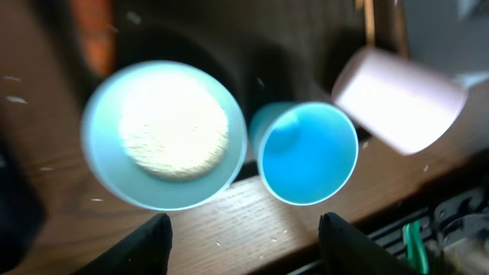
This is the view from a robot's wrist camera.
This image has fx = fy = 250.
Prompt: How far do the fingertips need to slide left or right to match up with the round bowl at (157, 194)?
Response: From here, 7.6 centimetres left.

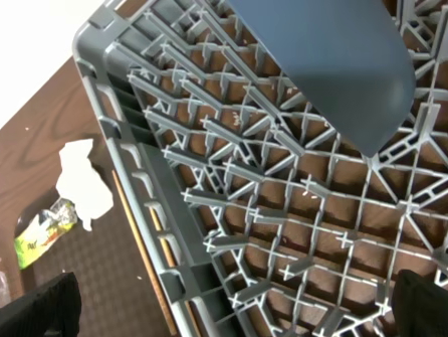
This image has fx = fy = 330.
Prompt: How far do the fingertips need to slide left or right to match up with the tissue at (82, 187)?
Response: From here, 23.2 centimetres left.

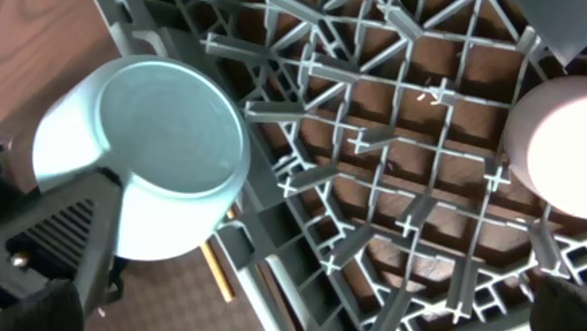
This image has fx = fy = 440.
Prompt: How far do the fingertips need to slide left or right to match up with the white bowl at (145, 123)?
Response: From here, 8.5 centimetres left.

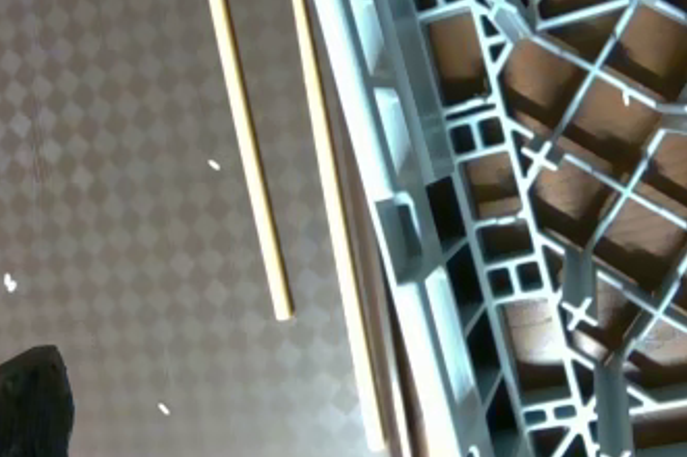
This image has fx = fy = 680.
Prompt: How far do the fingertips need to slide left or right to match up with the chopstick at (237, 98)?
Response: From here, 9.5 centimetres left.

